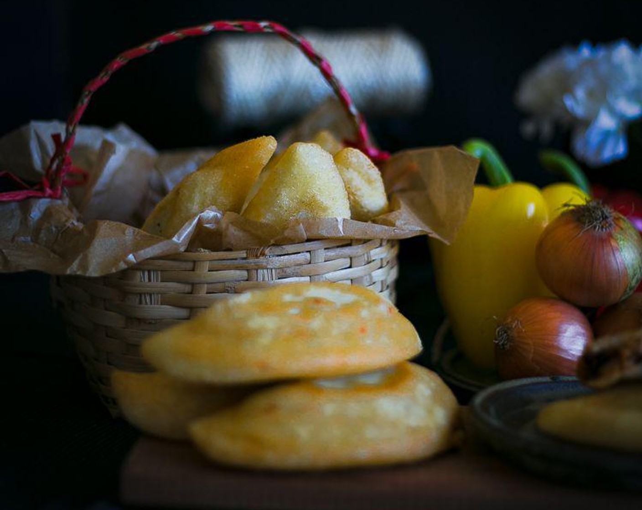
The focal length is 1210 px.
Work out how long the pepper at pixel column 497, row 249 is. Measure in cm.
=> ~14.3 centimetres
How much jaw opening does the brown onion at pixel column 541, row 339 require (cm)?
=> ~5.7 centimetres
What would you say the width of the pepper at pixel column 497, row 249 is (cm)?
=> ~8.8 centimetres
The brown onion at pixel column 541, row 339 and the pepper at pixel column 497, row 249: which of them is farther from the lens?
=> The pepper
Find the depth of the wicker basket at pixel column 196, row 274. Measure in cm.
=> ~67.6 centimetres
